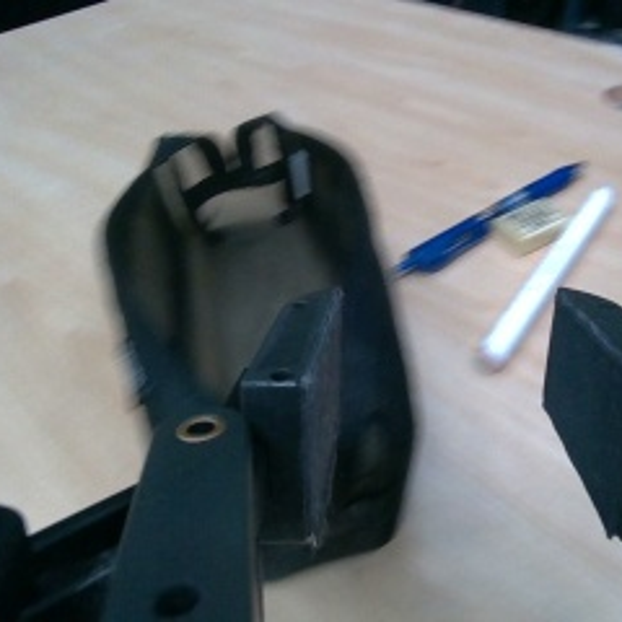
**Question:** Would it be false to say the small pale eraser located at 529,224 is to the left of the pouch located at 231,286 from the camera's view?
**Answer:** Yes.

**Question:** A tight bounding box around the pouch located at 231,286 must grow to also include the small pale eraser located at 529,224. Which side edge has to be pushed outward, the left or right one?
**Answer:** Right.

